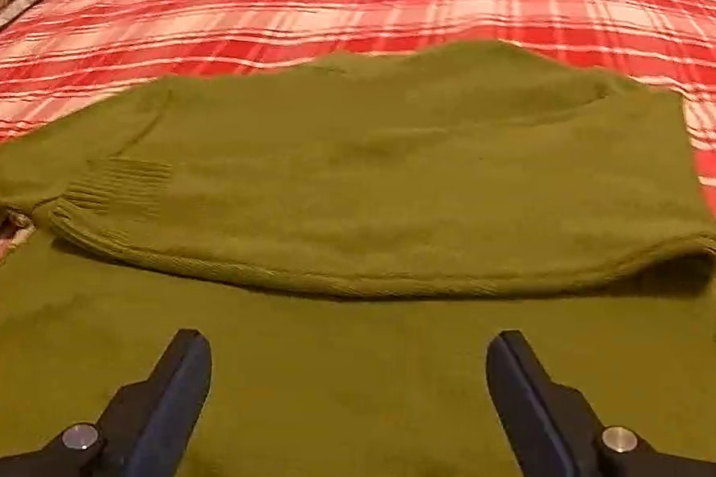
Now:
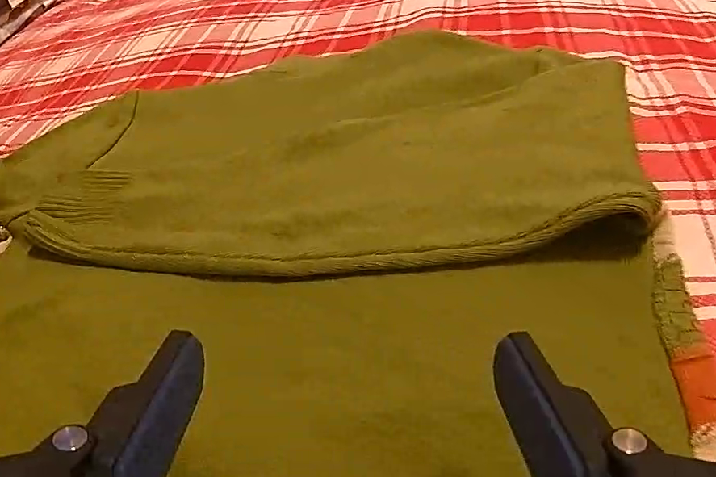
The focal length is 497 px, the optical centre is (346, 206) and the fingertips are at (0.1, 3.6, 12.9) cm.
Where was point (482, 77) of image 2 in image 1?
[546, 94]
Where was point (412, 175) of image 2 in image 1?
[480, 194]
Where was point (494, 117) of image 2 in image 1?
[562, 139]
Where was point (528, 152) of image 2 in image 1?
[598, 181]
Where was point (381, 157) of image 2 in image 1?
[444, 172]
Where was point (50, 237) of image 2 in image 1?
[79, 230]
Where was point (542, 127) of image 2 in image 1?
[612, 155]
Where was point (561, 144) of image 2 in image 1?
[631, 175]
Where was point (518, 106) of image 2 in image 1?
[586, 130]
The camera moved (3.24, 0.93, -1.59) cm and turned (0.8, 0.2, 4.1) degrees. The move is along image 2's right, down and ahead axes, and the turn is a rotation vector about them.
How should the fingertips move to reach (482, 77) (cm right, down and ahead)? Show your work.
In image 1: (546, 94)
Lens distortion: too large to triangulate
Estimated depth ≈ 32.0 cm
Right of the camera ≈ 9.2 cm
Down from the camera ≈ -8.8 cm
Offset = (right, down, depth) - fingertips = (9.2, -8.8, 32.0) - (0.1, 3.6, 12.9) = (9.1, -12.4, 19.1) cm
Between the fingers? no
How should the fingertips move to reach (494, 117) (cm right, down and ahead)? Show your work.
In image 1: (562, 139)
Lens distortion: too large to triangulate
Estimated depth ≈ 28.5 cm
Right of the camera ≈ 8.9 cm
Down from the camera ≈ -5.3 cm
Offset = (right, down, depth) - fingertips = (8.9, -5.3, 28.5) - (0.1, 3.6, 12.9) = (8.8, -8.9, 15.6) cm
Between the fingers? no
